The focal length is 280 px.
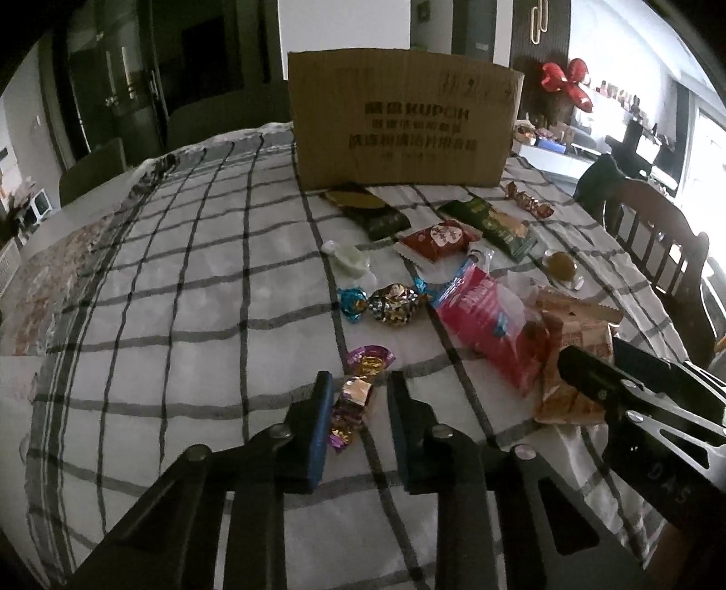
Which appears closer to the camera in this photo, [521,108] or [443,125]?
[443,125]

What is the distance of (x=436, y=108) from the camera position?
8.10 inches

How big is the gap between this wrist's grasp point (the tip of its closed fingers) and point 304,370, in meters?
0.033

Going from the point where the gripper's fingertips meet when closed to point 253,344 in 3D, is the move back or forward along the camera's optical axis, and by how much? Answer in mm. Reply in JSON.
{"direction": "forward", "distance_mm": 25}

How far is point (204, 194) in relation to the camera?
0.294m

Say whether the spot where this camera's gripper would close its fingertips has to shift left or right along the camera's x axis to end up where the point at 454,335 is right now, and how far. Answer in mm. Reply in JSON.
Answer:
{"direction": "right", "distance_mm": 56}

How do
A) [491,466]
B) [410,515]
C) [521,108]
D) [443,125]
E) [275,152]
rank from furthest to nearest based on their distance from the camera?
[521,108]
[275,152]
[443,125]
[410,515]
[491,466]

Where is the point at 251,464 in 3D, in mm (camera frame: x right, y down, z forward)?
(-29, 41, 62)

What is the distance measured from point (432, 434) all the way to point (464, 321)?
8.1 cm

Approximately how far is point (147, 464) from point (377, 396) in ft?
0.455

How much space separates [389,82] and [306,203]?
143mm

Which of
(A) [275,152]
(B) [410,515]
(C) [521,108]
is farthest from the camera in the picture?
(C) [521,108]

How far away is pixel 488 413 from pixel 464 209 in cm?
17.9

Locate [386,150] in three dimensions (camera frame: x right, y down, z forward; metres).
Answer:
(0.027, -0.155, 0.242)

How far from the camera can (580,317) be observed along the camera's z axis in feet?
0.407

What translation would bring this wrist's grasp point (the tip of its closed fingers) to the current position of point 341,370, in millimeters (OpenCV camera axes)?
(-9, -2, 15)

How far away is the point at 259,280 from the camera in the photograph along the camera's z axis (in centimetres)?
18.9

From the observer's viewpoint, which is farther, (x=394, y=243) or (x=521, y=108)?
(x=521, y=108)

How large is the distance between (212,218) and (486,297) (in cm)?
26.2

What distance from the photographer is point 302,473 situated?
63mm

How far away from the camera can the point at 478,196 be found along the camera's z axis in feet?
0.880

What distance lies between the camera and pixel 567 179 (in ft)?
6.014

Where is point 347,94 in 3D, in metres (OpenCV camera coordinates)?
(-0.011, -0.188, 0.192)

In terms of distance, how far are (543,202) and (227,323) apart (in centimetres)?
35.9

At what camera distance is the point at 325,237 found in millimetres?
218

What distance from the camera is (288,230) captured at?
227 millimetres

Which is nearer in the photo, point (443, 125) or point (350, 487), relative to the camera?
point (350, 487)
